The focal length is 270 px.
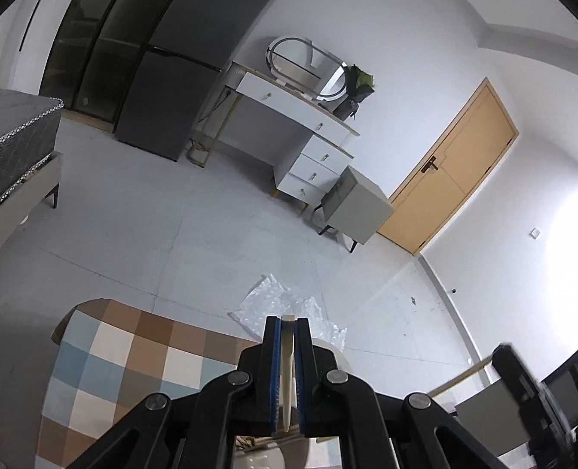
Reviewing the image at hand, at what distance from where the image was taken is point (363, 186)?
1682 mm

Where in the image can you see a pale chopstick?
[286, 381]

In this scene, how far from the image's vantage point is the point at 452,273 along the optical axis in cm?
260.1

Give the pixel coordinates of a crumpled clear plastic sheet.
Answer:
[282,308]

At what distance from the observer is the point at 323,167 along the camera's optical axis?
1792 millimetres

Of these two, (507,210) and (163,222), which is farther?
(507,210)

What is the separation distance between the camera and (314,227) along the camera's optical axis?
195.8 cm

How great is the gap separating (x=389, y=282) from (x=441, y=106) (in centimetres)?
171.8

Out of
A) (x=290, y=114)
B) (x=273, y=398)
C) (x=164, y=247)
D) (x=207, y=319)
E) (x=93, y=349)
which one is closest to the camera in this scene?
(x=273, y=398)

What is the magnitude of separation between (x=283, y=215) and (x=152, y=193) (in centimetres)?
89.6

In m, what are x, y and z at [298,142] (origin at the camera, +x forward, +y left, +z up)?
(1.843, -0.069, 0.671)

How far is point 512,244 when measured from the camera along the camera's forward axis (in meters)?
2.039

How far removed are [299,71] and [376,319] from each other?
5.908 feet

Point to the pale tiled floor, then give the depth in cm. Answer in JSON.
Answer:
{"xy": [157, 244], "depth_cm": 99.7}

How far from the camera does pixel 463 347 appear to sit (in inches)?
79.12

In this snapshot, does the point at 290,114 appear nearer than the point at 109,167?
No

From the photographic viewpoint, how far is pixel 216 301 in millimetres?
958

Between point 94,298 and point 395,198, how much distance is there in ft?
8.581

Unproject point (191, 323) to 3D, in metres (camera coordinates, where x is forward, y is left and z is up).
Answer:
(0.821, 0.332, -0.296)

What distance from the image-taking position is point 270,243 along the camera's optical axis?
1.471 metres
